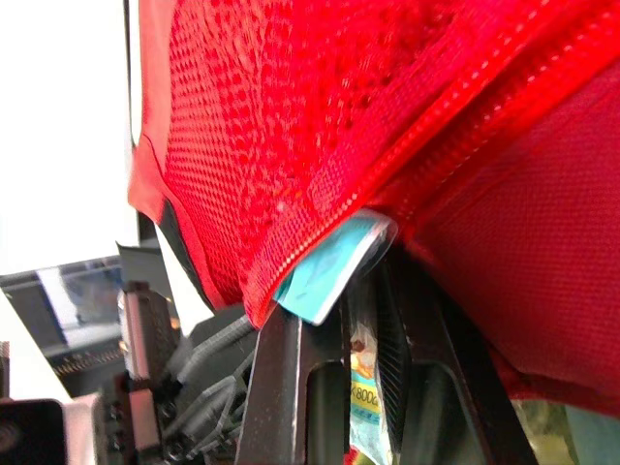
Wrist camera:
### Is the teal packet at (331,266) nearer than 5 inches to the camera or not?
A. No
B. Yes
B

### Where along the depth axis is the point at (496,322), counting from the camera?
A. 6.5 inches
B. 2.6 inches
C. 4.1 inches
D. 1.7 inches
B

### Camera-to-point at (339,437) range?
A. 3.9 inches
B. 2.5 inches
C. 1.7 inches
B

### I need to know if the point at (359,140) is closer than 1 inch to the camera.
A. No
B. Yes
A

### How far back from the lens is the point at (234,71)?
A. 3.5 inches
B. 5.0 inches
A

### What distance separates the point at (603,246) from the camera?
A. 1.2 inches
B. 3.4 inches
C. 0.8 inches
D. 2.0 inches
D

### I want to know how far the point at (446,232) is from the camera.
A. 2.6 inches
B. 10.0 inches
C. 19.6 inches
D. 5.1 inches
A

